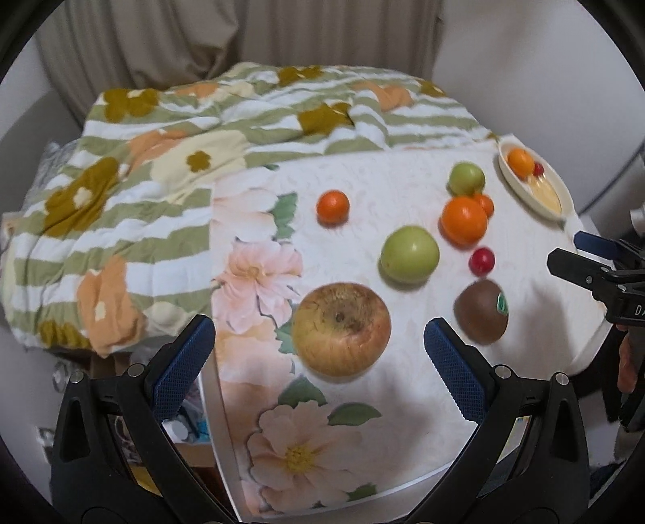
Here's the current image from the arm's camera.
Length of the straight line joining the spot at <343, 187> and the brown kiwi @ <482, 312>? I get 21.3cm.
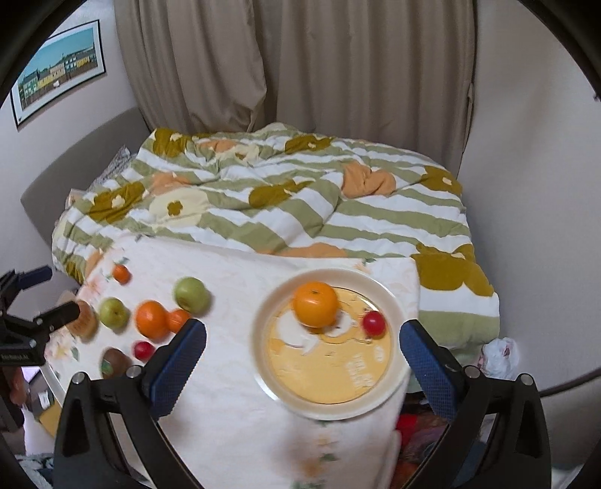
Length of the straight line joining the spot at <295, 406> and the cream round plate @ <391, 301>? I get 17.4cm.
